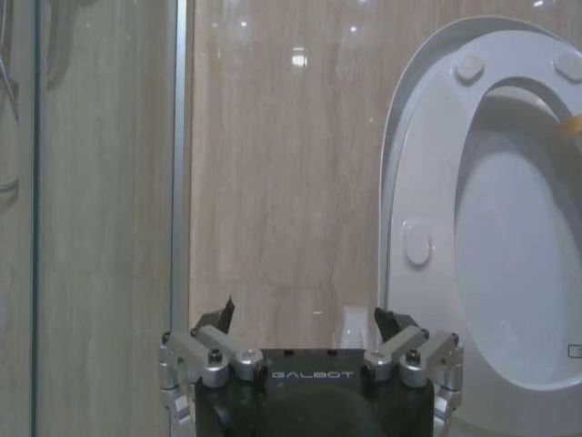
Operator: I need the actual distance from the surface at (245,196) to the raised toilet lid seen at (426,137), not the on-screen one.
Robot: 44.9 centimeters
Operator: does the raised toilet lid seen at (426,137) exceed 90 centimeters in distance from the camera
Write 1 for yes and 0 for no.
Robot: 0
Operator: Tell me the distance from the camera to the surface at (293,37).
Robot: 71.1 centimeters
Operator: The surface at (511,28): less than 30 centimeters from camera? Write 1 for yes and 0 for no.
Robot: 0
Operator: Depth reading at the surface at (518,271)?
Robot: 40.8 centimeters
